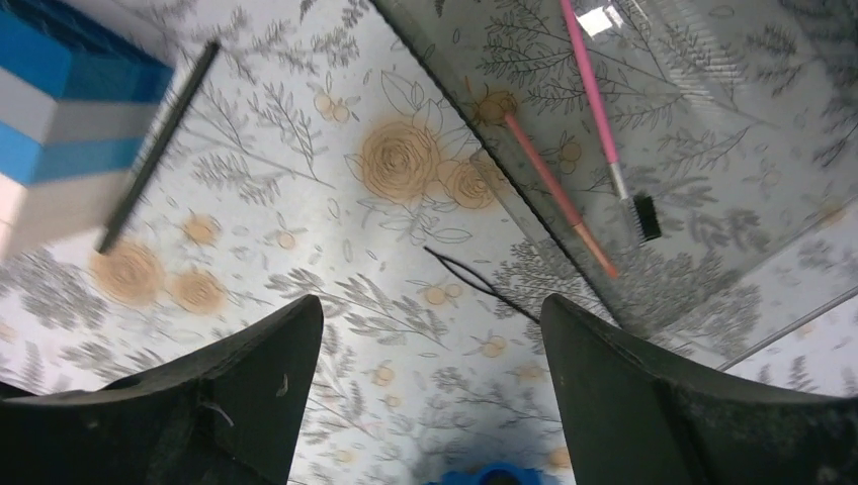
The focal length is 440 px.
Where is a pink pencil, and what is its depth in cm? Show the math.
Pixel: (567, 207)
Opposite edges: (505, 114), (613, 277)
Apparent span = √((613 − 505)² + (277 − 114)²) = 196 px
Physical span ≈ 10.8 cm
Distance from the camera = focal length × physical span ÷ apparent span = 440 × 10.8 ÷ 196 = 24.2 cm
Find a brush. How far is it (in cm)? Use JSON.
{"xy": [635, 206], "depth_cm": 22.3}
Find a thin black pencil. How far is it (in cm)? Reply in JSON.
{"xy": [123, 211], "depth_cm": 23.9}
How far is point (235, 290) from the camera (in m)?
0.25
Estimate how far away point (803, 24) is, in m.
0.20
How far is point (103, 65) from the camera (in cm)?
17.3
